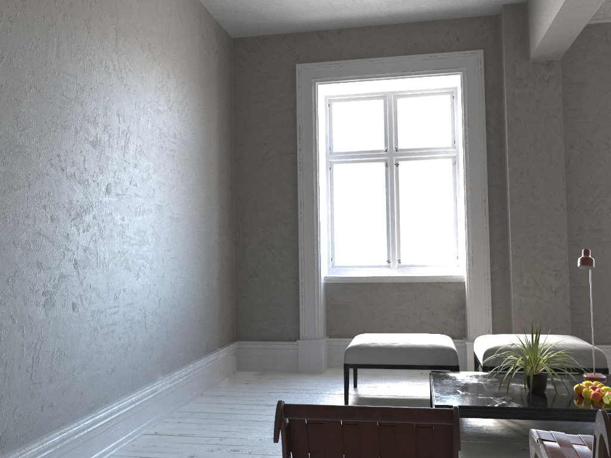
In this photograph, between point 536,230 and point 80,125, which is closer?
point 80,125

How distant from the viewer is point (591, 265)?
10.8 feet

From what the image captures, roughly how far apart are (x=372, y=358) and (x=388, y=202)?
1.97 meters

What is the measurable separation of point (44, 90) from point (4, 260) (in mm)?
862

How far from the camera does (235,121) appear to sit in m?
5.26

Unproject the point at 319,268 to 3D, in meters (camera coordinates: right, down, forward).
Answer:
(-0.08, 0.38, 5.05)

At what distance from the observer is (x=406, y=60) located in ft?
16.3

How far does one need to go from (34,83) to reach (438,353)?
298 cm

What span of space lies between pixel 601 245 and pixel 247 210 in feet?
10.7

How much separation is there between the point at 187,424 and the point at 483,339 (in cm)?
224

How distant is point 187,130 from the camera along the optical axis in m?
4.19

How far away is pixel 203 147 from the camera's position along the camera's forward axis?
451 centimetres

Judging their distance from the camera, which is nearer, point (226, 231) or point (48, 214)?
point (48, 214)

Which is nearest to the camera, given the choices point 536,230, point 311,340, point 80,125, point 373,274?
point 80,125

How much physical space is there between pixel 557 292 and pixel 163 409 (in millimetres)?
3281

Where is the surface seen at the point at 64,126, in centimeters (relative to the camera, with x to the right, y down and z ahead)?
(-136, -53, 273)

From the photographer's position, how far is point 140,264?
3.44 metres

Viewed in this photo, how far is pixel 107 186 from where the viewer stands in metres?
3.09

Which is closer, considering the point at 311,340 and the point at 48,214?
the point at 48,214

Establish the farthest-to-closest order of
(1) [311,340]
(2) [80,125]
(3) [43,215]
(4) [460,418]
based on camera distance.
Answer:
(1) [311,340] > (4) [460,418] > (2) [80,125] > (3) [43,215]

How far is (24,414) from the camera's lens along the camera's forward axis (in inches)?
94.5

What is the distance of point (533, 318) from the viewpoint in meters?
4.52

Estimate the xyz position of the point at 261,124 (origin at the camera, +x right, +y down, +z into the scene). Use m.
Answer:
(-0.66, -1.03, 5.21)
